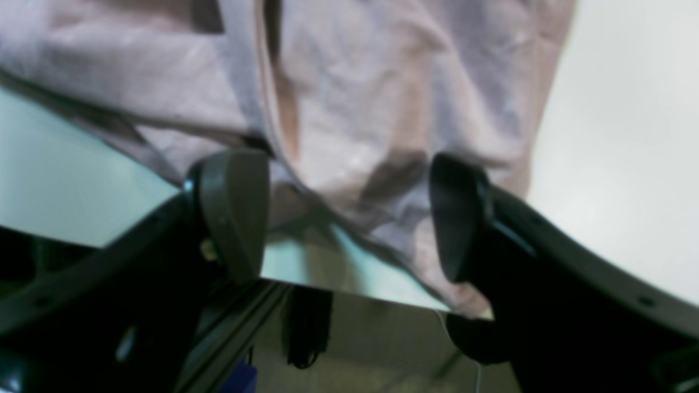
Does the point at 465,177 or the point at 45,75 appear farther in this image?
the point at 45,75

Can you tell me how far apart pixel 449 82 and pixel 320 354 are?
36.57 inches

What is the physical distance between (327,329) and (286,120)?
85.4cm

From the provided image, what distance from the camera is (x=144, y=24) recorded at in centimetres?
12.9

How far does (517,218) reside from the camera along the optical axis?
6.9 cm

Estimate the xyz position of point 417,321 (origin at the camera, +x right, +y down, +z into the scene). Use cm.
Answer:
(19.5, 35.6, 87.2)

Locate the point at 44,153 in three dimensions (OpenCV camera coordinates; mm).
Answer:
(-151, -21, 150)

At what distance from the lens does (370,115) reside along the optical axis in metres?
0.107

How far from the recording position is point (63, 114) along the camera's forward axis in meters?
0.147

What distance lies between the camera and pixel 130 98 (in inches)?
4.99

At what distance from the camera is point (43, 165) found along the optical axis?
0.151m

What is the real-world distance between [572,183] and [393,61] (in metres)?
0.092

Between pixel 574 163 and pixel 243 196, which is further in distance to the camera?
pixel 574 163

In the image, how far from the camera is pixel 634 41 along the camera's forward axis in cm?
12.7

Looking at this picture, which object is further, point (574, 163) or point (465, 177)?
point (574, 163)

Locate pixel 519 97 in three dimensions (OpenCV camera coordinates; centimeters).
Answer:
(6.9, -4.0, 12.4)

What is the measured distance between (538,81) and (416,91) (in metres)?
0.053

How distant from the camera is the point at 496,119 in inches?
5.04

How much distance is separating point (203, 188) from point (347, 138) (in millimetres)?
54

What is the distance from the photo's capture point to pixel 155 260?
0.065 meters
